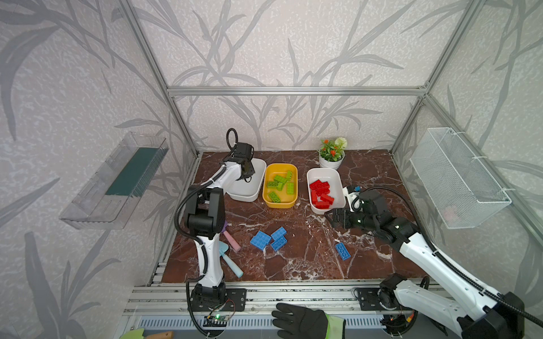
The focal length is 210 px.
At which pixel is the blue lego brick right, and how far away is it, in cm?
(343, 252), 84.3 cm
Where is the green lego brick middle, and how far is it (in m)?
(290, 190), 1.033 m
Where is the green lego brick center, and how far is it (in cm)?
(275, 198), 100.2 cm
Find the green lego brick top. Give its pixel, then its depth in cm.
(282, 179), 108.2 cm
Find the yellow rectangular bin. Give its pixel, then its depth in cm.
(287, 200), 102.0 cm
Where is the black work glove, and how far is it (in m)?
(288, 319), 0.700 m
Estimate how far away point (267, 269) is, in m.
0.822
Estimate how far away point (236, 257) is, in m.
0.850
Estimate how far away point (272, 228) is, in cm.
93.2
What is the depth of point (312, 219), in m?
0.958
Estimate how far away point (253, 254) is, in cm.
85.9
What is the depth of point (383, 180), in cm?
110.1
